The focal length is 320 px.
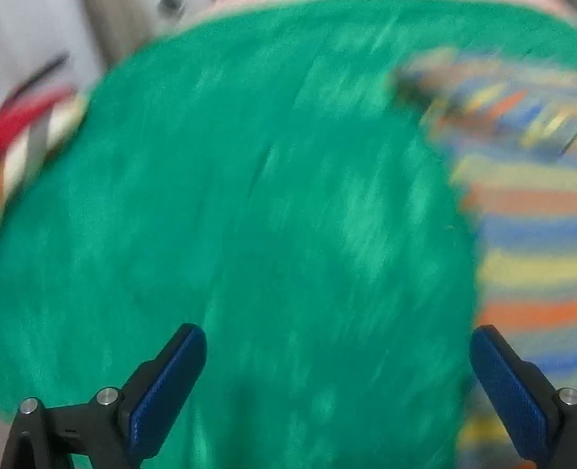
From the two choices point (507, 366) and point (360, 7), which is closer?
point (507, 366)

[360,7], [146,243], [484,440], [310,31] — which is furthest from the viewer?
[360,7]

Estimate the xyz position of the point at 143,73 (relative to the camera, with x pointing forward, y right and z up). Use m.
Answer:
(0.572, -0.316, 0.331)

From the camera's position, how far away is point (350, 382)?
132mm

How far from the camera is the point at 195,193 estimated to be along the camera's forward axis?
0.243m

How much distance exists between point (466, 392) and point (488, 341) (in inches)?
1.98

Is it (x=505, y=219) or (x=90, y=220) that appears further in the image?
(x=90, y=220)

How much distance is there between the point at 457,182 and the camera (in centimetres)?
19.4

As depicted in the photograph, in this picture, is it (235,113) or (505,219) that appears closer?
(505,219)

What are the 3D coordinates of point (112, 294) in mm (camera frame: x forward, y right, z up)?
(193, -120, -39)

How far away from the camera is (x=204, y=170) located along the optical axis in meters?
0.260

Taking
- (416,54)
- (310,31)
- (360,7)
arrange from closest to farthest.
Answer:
(416,54)
(310,31)
(360,7)

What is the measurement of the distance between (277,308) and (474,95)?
26.7 cm

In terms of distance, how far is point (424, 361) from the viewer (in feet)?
0.423

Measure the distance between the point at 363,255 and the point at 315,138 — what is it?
125 mm

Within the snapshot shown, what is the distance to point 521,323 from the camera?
0.401 feet

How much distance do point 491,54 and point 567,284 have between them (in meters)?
0.386

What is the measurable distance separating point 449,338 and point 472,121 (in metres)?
0.190

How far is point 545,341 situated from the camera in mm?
112

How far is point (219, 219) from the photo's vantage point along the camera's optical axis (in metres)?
0.217

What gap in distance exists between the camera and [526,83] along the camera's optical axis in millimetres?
273

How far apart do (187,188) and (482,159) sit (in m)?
0.226

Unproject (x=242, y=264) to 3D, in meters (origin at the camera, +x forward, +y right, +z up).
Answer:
(0.187, -0.027, -0.017)
